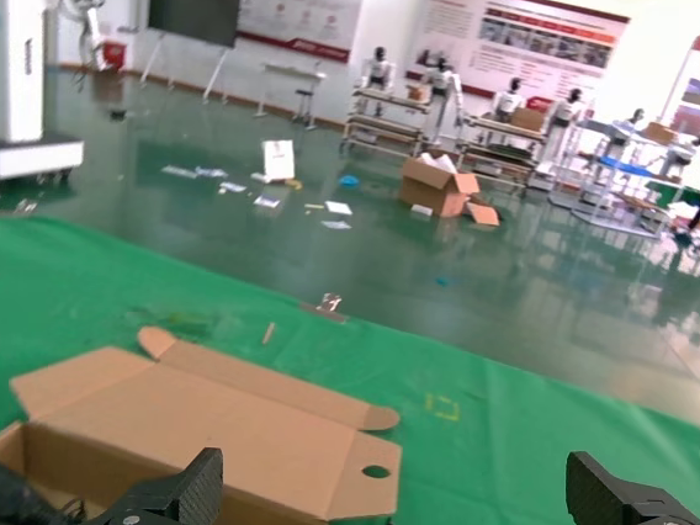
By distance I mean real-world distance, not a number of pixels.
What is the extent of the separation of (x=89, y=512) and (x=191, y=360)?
0.202 metres

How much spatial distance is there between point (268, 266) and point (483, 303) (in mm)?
1372

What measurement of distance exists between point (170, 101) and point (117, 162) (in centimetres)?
308.0

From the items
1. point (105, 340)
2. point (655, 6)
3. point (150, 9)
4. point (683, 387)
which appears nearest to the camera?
point (105, 340)

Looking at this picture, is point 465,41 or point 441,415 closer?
point 441,415

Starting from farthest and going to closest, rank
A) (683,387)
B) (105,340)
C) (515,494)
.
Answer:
1. (683,387)
2. (105,340)
3. (515,494)

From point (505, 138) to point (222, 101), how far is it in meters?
4.187

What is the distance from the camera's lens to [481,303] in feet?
10.045

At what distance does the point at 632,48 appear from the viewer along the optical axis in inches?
237.83

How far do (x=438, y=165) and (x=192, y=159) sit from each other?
2.246 m

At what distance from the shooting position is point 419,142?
6.628 metres

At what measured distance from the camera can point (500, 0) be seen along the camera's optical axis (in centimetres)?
620.9

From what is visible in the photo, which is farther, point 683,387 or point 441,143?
point 441,143

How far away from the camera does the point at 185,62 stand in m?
7.210

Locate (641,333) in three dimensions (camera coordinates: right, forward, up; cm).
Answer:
(200.2, 323.4, -48.8)

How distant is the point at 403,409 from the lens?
555 millimetres

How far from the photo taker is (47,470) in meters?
0.370

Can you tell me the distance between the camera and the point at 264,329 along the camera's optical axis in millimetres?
646

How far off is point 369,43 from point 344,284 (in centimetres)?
505.5

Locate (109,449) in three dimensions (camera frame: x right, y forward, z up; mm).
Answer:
(-176, 358, -137)

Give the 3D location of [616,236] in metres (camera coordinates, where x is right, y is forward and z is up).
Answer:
(3.093, 5.462, 0.307)

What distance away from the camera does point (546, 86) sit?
6.436 m

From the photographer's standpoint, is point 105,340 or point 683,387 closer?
point 105,340
